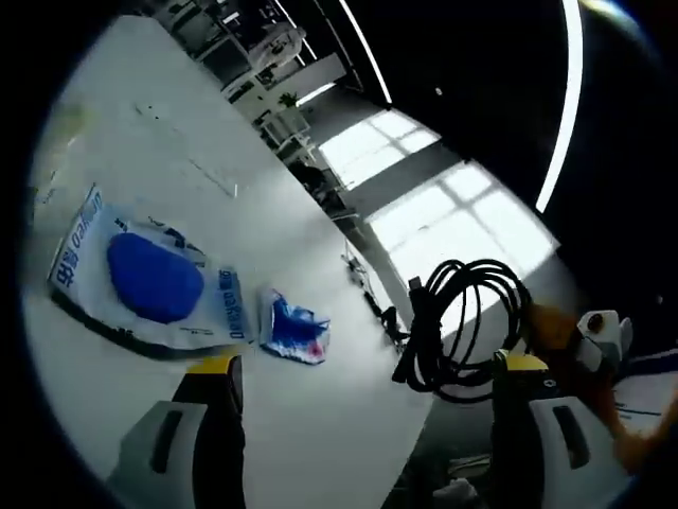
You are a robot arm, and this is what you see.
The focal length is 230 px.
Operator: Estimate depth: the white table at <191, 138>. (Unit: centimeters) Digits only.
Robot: 28.4
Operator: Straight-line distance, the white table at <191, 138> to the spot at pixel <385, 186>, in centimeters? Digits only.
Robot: 282.7
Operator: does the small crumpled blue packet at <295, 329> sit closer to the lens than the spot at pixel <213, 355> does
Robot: no
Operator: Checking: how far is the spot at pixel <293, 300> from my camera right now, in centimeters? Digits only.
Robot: 38.8
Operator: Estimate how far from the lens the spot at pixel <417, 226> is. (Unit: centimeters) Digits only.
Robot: 254.8
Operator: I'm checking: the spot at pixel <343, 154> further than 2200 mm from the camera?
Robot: yes
